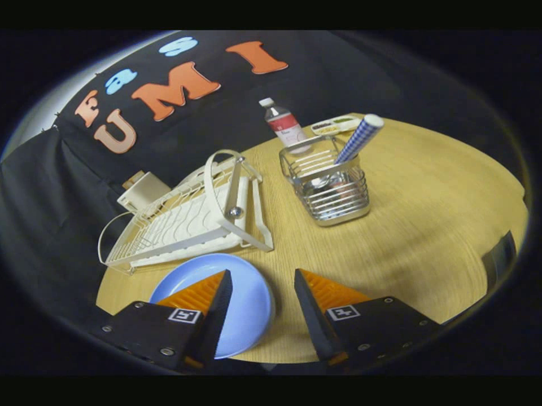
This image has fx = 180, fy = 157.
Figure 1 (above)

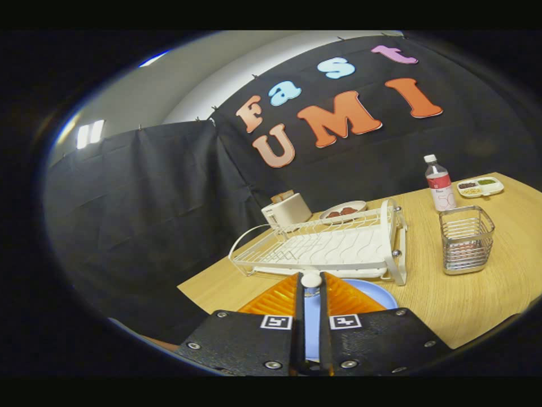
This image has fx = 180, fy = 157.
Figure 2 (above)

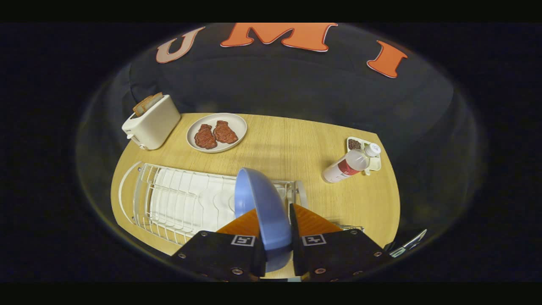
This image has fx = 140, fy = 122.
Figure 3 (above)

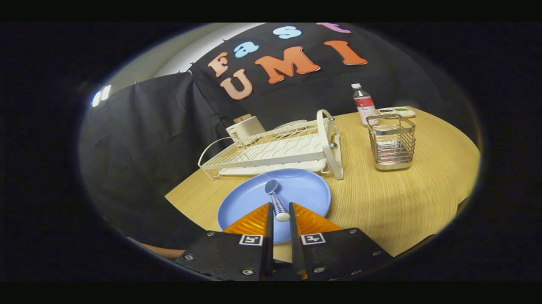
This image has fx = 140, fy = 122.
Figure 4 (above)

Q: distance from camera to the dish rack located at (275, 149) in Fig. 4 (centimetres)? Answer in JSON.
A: {"result_cm": 49.7}
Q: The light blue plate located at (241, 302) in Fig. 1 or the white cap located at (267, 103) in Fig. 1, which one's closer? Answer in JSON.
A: {"result": "light blue plate"}
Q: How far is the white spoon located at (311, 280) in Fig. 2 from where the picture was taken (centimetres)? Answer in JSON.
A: {"result_cm": 11.7}
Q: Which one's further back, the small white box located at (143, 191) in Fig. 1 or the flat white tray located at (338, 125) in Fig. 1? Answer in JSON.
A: {"result": "small white box"}
